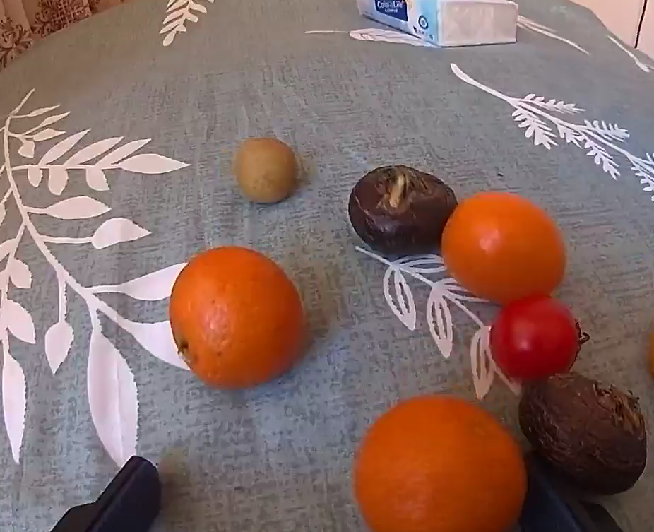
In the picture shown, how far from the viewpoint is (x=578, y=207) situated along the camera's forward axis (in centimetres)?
17.6

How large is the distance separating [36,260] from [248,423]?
132mm

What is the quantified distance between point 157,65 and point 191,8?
0.493ft

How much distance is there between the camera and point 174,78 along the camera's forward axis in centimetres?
28.3

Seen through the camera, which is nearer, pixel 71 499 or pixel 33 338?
pixel 71 499

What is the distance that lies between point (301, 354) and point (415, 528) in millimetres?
68

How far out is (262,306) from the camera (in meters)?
0.11

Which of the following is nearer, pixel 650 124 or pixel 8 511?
pixel 8 511

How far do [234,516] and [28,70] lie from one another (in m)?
0.50

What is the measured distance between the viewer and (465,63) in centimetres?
28.1

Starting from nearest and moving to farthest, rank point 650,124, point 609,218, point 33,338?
point 33,338 < point 609,218 < point 650,124

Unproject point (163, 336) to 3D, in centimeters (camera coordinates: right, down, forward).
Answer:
(-5.4, 2.2, 13.6)

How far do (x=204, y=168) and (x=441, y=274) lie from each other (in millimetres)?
122

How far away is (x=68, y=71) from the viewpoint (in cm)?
33.6

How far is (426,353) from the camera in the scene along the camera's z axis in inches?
5.06

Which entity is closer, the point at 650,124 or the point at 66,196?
the point at 66,196

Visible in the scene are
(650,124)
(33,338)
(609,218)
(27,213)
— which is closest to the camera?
(33,338)

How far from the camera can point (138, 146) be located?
0.22m

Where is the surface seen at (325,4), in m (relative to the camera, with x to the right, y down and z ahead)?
(-0.003, -0.269, 0.387)

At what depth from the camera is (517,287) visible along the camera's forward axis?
0.396ft

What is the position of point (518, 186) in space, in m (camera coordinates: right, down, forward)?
(0.088, -0.039, 0.186)

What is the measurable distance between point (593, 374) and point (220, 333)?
11.5 centimetres

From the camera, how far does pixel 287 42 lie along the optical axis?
0.32 m
